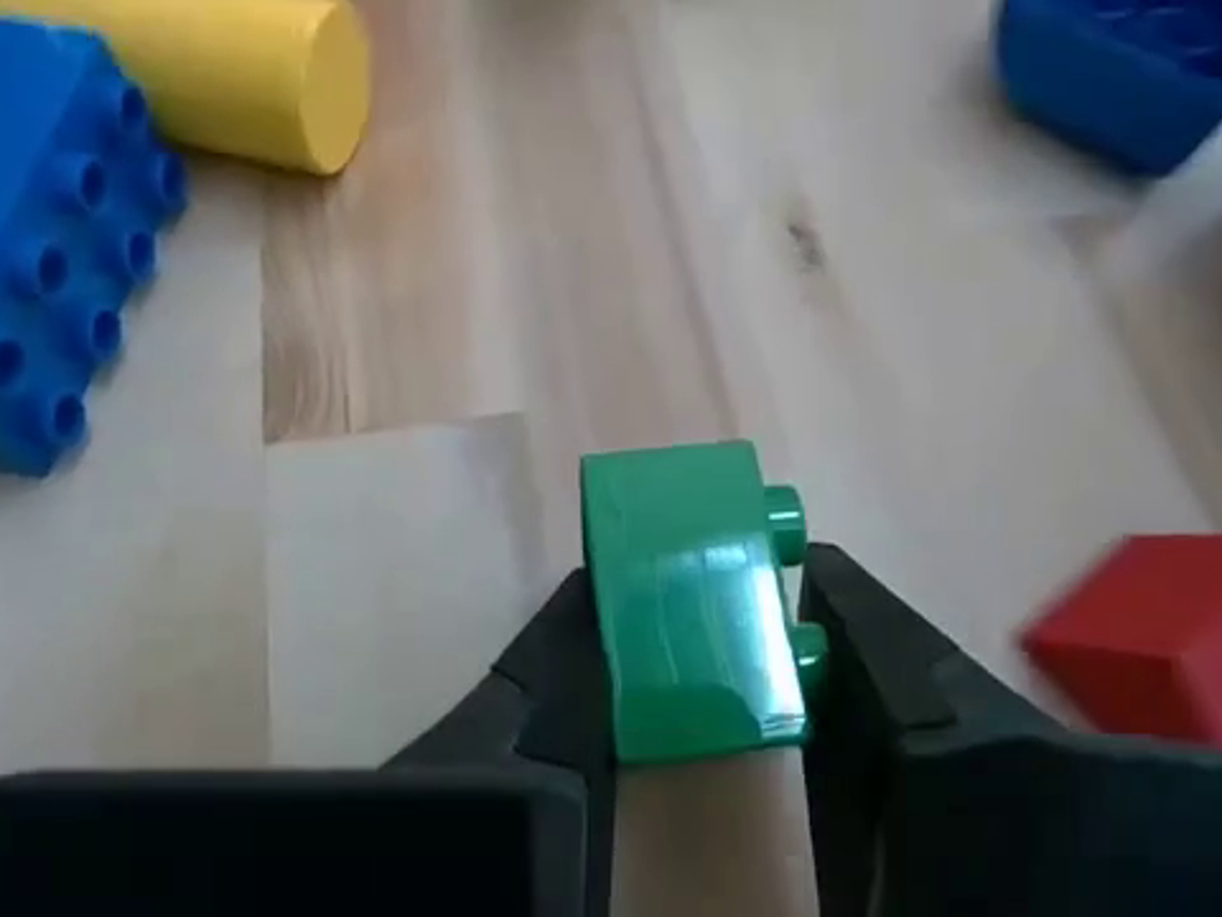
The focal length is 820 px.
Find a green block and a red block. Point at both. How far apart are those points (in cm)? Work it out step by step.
Green block: pixel (696, 533), depth: about 8.5 cm
Red block: pixel (1187, 645), depth: about 10.8 cm
Difference in the image plane: about 7.1 cm
Depth difference = 10.8 - 8.5 = 2.3 cm
Distance = sqrt(difference in the image plane^2 + depth difference^2) = sqrt(7.1^2 + 2.3^2) = 7.5 cm
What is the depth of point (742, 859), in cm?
11.2
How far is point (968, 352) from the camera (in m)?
0.148
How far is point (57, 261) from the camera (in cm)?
11.9
